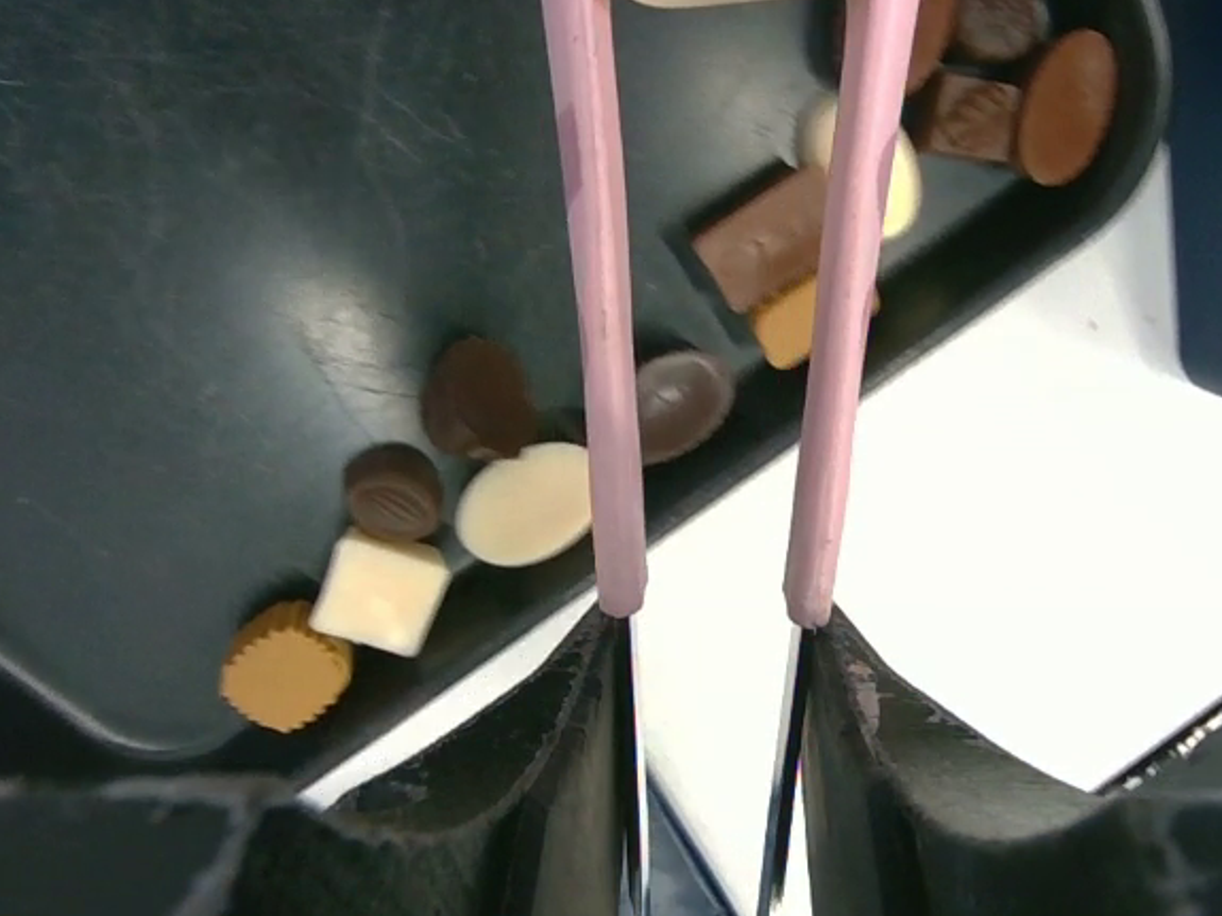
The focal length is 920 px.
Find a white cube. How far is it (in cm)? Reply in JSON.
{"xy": [385, 585], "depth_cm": 22.9}
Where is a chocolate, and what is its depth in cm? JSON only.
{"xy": [479, 415], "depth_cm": 21.4}
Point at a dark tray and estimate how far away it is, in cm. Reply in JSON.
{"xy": [185, 192], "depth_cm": 20.0}
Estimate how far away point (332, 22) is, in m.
0.20
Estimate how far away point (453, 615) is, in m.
0.24
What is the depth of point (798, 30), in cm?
22.0
